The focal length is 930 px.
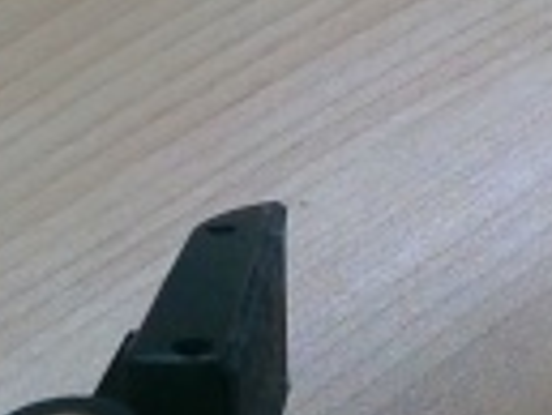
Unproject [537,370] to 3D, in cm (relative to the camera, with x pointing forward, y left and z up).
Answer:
(14.7, -4.2, -2.6)

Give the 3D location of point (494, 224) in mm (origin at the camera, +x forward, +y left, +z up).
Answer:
(162, -39, -3)

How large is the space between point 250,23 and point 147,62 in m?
0.022

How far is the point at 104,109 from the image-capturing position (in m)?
0.183

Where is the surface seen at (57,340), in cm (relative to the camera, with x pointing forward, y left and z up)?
(15.8, 3.6, -2.2)

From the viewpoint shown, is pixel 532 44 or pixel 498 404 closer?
pixel 498 404

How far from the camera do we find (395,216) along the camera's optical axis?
16.4 centimetres

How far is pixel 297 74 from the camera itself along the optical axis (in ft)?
0.602

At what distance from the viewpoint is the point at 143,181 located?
174mm

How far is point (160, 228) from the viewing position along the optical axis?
6.60 inches

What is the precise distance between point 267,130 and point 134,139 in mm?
25

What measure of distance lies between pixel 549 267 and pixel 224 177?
6.1 centimetres

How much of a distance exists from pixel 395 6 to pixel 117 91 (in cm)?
5.9

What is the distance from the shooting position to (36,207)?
17.3 cm

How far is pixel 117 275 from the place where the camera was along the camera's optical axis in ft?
0.537

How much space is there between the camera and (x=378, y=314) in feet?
0.508

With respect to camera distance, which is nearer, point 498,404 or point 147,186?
point 498,404

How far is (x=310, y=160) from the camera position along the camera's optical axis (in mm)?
172

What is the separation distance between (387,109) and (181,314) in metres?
0.103
